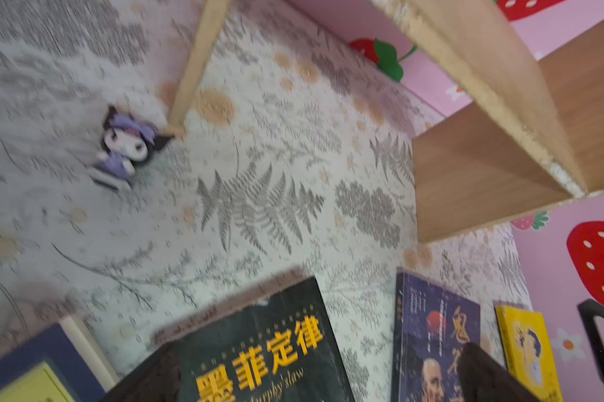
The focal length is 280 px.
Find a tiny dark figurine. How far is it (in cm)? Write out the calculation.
Pixel: (133, 139)
Endpoints: (111, 188), (141, 120)
Span in pixels = sqrt((141 - 111)^2 + (188 - 120)^2) = 74 px
Real span: about 5.6 cm
Distance = focal length * real span / span in pixels = 280 * 5.6 / 74 = 21.2 cm
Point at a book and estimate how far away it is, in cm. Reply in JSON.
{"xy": [266, 382], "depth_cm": 24.2}
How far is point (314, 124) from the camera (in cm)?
40.1
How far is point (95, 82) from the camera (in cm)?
25.2
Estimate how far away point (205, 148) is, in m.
0.294
